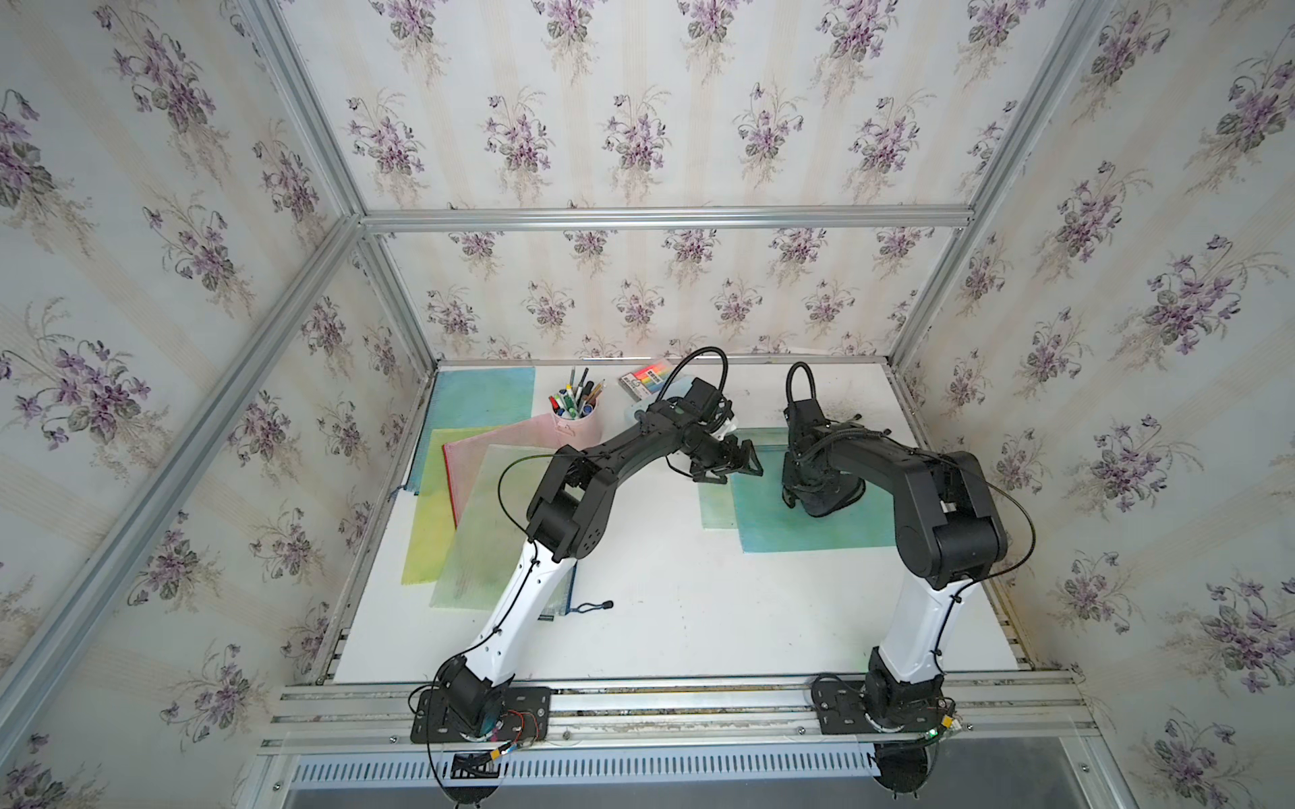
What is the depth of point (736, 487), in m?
1.010
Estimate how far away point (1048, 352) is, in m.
0.840
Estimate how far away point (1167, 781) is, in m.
0.646
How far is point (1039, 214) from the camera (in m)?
0.844
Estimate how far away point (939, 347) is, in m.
1.127
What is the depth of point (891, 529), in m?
0.572
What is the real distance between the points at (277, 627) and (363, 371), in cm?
48.8
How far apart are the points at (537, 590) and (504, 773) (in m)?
0.301
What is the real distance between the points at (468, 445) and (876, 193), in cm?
98.1
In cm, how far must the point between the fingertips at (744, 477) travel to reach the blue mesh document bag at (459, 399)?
68.1
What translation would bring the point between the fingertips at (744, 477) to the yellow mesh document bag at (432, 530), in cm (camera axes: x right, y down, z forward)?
-60.4, 9.5, -3.9
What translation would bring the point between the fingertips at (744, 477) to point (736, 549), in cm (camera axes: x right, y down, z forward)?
-2.6, 12.6, -5.5
